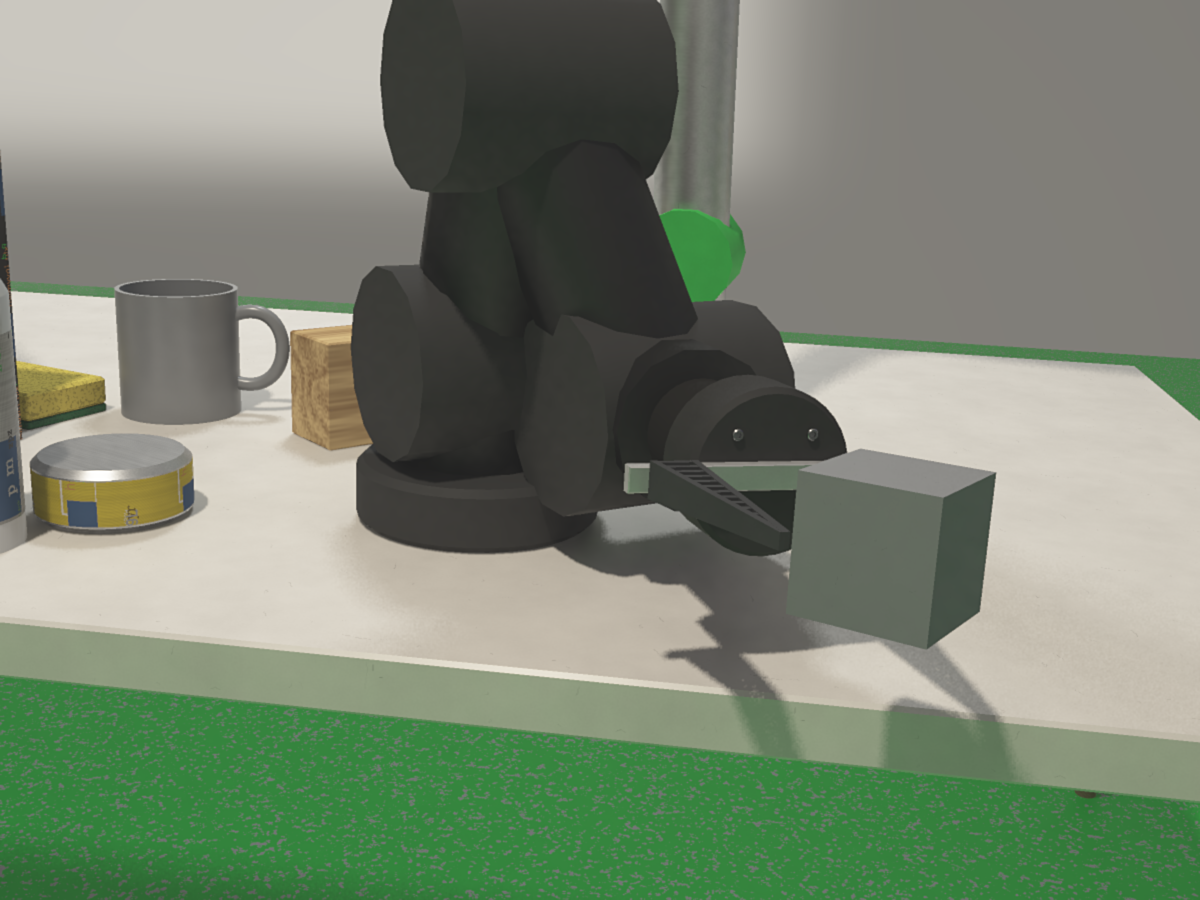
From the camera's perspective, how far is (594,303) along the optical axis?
0.659m

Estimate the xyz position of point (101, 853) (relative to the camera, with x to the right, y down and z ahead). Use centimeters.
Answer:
(-59.7, 48.4, 161.1)

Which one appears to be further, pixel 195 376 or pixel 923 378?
pixel 923 378

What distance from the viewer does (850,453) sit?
1.603 ft

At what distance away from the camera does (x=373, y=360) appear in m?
0.736

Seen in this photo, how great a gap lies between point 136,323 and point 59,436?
0.092 m

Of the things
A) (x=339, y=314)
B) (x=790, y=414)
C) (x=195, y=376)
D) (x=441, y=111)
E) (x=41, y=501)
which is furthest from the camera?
(x=339, y=314)

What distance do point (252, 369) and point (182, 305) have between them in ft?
0.663

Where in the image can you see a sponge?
(57,395)

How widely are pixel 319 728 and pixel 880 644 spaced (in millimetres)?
1457

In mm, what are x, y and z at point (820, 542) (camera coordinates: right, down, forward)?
(75, 31, 456)

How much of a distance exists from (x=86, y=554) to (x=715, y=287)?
0.420 metres

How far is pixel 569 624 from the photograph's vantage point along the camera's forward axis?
625mm

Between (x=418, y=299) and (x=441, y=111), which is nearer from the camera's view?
(x=441, y=111)

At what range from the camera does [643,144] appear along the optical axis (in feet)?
2.173

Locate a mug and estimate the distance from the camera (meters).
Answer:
(187, 350), 0.926 meters

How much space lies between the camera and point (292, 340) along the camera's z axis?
35.72 inches

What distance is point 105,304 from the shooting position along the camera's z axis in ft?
4.530

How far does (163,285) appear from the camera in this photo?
3.232ft
